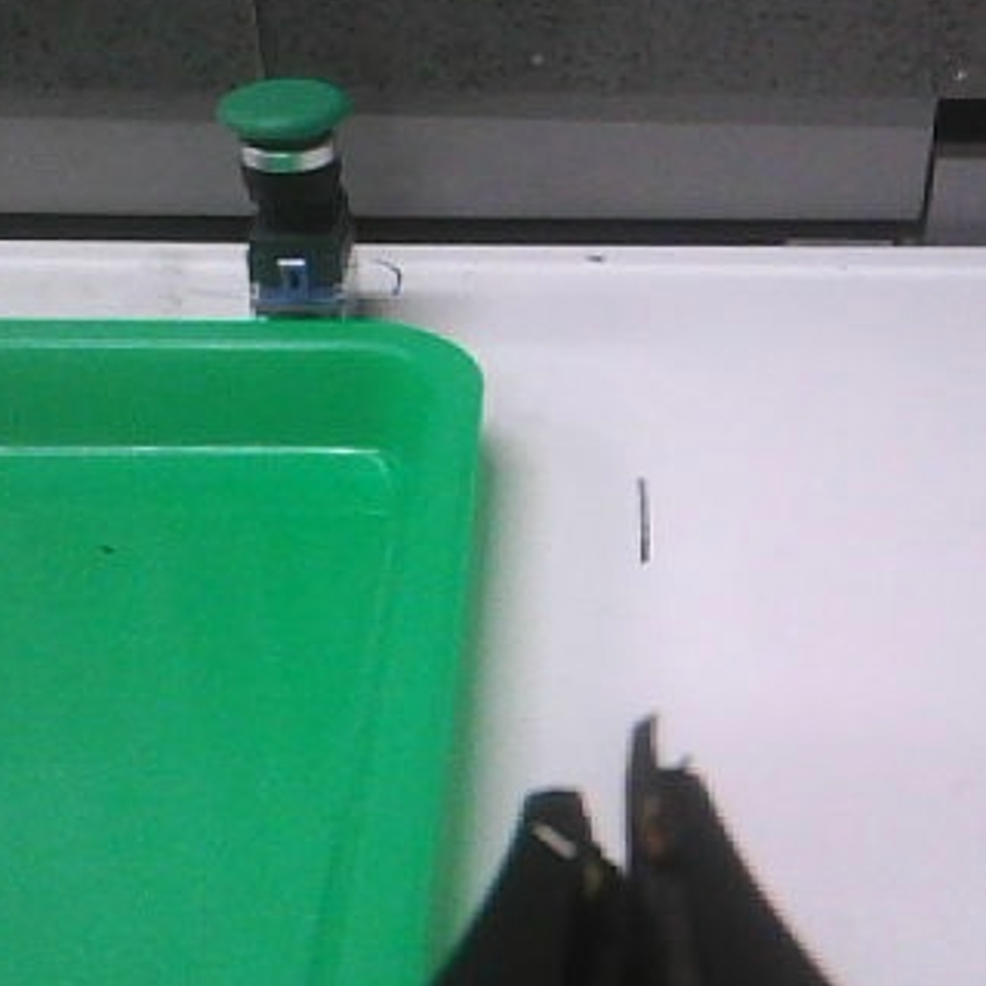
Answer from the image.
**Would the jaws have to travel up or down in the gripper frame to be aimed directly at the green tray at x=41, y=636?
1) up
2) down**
2

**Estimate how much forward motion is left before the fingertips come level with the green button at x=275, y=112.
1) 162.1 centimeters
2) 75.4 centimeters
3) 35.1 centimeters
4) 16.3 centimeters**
3

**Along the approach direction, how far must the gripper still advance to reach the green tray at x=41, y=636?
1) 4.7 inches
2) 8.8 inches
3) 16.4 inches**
2

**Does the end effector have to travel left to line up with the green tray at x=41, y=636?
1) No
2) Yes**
2

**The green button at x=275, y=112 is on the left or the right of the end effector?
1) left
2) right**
1

